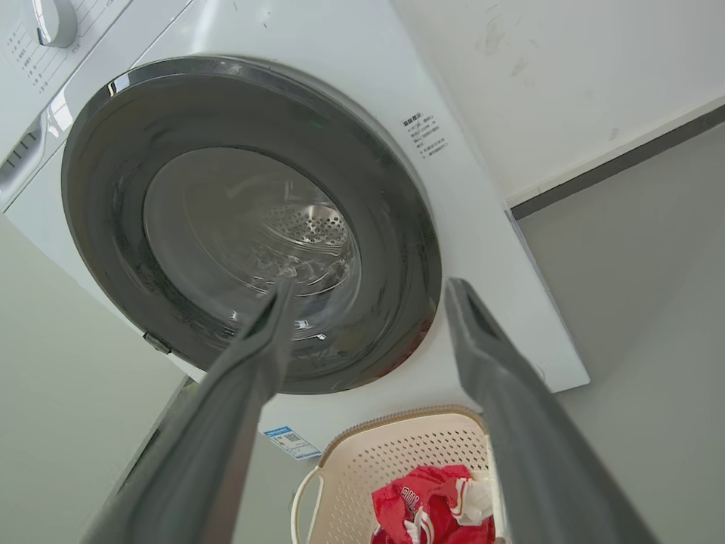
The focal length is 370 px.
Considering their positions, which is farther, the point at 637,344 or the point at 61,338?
the point at 61,338

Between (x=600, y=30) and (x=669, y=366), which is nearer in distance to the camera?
(x=669, y=366)

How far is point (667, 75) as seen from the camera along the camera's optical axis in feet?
2.649

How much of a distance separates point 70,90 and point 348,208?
34.1cm

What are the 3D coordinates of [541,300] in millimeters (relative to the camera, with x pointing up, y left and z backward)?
(-38, -236, -492)

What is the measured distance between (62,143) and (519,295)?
608 millimetres

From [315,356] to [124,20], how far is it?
46.0cm

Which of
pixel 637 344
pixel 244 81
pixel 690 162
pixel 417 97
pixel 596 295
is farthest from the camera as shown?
pixel 690 162

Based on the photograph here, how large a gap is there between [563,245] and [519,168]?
0.784 feet

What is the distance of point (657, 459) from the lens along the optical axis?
0.480 meters

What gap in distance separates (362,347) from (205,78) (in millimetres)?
365

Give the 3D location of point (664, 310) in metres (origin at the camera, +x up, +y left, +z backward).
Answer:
(-0.066, -0.511, -0.620)

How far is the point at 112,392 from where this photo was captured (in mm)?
1220

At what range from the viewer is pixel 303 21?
0.341 metres

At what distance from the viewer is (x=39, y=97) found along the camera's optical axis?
41.9 centimetres

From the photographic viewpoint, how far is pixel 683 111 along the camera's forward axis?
0.839 meters

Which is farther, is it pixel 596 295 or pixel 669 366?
pixel 596 295

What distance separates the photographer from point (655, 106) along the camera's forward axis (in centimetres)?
84.3

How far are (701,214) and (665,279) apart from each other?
0.588 ft

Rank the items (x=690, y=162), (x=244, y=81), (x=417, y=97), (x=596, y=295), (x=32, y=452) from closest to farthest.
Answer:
(x=244, y=81) → (x=417, y=97) → (x=596, y=295) → (x=690, y=162) → (x=32, y=452)

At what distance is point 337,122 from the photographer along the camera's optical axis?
0.334 metres

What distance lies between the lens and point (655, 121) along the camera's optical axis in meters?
0.859

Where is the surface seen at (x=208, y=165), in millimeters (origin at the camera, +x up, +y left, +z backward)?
(126, 185, -444)
